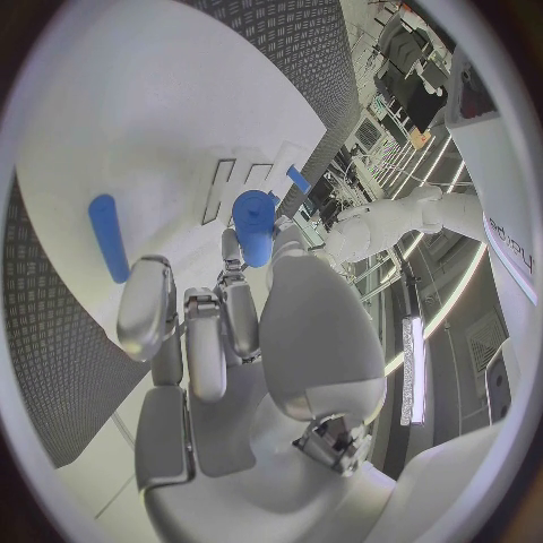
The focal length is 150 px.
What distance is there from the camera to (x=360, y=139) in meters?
1.77

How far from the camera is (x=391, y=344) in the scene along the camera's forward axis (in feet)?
6.11

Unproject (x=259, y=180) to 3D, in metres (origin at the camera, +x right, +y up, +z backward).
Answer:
(-0.009, 0.093, -0.183)

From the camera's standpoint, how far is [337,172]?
66.0cm

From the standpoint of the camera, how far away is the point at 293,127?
15.8cm

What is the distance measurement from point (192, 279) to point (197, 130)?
0.582 feet

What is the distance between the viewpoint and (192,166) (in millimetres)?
93

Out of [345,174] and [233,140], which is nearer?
[233,140]

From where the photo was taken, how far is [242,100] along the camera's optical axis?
3.26 inches

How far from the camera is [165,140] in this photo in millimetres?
63

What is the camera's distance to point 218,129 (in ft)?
0.29

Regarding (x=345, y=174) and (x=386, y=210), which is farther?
(x=345, y=174)

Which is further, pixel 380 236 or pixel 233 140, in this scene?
pixel 380 236

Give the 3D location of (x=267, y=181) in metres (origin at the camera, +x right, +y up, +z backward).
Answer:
(0.001, 0.102, -0.205)

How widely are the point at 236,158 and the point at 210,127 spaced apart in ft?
0.14

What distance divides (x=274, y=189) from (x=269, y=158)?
3.27 inches

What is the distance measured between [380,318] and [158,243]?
300.1 cm

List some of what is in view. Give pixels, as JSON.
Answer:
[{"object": "blue peg", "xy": [109, 236]}]
